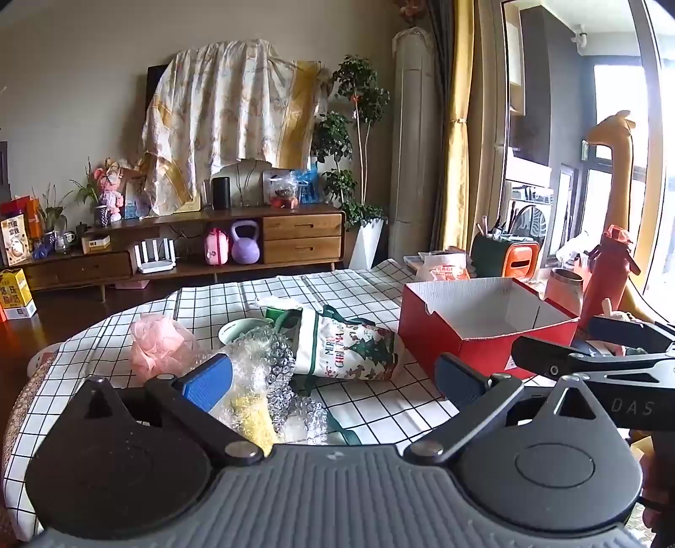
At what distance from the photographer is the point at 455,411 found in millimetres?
404

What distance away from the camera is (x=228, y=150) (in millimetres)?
1786

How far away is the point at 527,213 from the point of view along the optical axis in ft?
6.76

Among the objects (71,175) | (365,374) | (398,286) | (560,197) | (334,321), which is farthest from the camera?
(560,197)

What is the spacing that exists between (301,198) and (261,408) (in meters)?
1.93

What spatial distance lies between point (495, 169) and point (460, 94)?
541mm

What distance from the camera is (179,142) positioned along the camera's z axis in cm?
167.0

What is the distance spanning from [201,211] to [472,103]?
1.90 m

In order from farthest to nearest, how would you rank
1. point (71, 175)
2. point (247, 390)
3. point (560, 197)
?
point (560, 197) > point (71, 175) > point (247, 390)

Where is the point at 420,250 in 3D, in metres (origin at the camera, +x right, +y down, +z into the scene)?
(0.601, -0.210, 2.153)

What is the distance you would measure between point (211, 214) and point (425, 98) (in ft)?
5.12

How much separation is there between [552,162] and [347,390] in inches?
106.65

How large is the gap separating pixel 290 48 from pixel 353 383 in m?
2.16

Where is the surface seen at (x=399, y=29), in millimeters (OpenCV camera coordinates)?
(506, -1943, 1838)

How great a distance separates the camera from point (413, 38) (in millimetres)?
1599

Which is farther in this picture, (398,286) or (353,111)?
(353,111)

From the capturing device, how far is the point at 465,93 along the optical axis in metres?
1.62

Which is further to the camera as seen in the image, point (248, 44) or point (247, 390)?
point (248, 44)

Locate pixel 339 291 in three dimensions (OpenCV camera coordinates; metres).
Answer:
(0.013, 0.027, 0.793)

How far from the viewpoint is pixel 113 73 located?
138.2cm

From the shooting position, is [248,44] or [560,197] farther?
[560,197]

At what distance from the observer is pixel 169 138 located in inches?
63.85

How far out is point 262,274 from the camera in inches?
81.06
